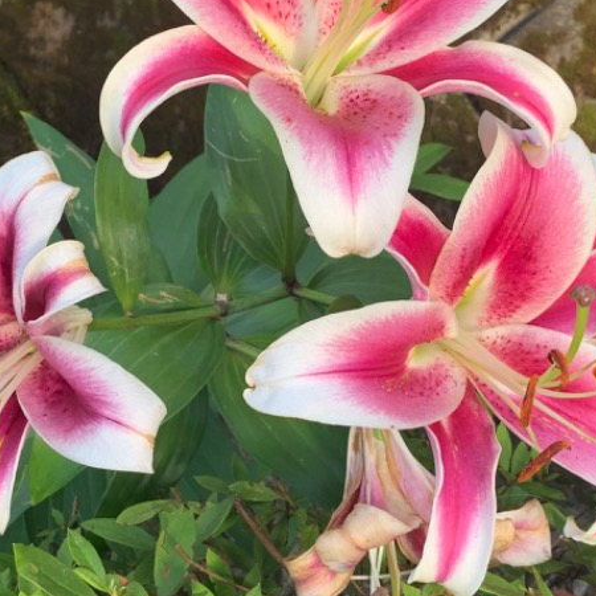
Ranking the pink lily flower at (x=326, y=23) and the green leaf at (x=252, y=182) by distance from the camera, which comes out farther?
The green leaf
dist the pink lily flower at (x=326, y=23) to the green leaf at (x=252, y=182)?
About 11 cm
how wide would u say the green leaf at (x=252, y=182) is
About 3 cm
